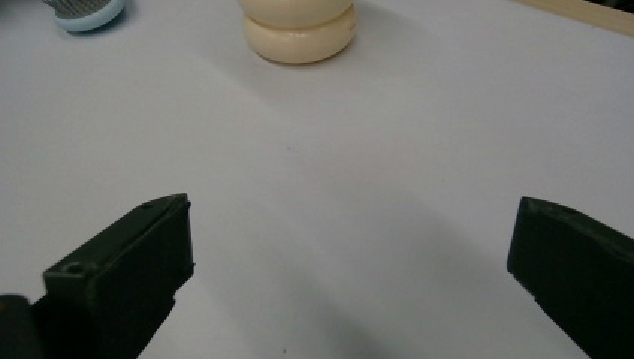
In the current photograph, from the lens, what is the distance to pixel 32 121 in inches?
10.22

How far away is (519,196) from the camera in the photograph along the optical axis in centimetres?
19.3

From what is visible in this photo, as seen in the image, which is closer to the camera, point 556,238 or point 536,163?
point 556,238

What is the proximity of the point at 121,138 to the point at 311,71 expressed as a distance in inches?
6.24

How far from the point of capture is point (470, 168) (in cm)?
20.7

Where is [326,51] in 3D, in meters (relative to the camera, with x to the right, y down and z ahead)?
(0.009, -0.107, 0.271)

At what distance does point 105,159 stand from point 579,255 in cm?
26.5

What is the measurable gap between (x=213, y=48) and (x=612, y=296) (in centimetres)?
32.4

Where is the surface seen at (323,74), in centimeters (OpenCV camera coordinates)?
(0.6, -8.9, 27.3)

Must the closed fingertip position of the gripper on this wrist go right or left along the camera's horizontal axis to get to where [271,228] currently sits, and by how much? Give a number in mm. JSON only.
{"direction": "left", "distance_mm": 35}

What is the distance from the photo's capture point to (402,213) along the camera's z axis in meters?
0.191

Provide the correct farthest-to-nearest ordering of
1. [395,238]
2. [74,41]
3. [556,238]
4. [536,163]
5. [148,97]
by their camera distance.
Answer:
[74,41]
[148,97]
[536,163]
[395,238]
[556,238]

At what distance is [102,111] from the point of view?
0.263 meters

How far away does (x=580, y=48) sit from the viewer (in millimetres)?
275

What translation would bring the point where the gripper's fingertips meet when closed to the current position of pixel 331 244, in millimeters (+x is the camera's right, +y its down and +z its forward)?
(-1, 30, 70)

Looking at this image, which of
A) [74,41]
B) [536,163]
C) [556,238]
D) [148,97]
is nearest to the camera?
[556,238]

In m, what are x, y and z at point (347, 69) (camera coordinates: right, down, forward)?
(0.026, -0.093, 0.275)

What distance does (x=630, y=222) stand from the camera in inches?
7.04

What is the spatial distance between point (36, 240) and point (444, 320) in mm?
237

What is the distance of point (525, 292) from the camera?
160 millimetres

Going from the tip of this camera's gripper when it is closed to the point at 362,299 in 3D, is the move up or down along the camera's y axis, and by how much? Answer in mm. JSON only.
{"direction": "down", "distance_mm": 54}

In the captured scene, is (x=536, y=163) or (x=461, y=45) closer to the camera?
(x=536, y=163)

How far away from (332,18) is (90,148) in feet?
0.682

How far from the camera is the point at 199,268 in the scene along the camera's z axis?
0.179 metres

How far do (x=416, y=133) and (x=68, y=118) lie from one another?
272 millimetres

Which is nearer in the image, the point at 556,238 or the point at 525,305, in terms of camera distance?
the point at 556,238

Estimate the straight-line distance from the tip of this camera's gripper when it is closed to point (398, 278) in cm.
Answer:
8.0
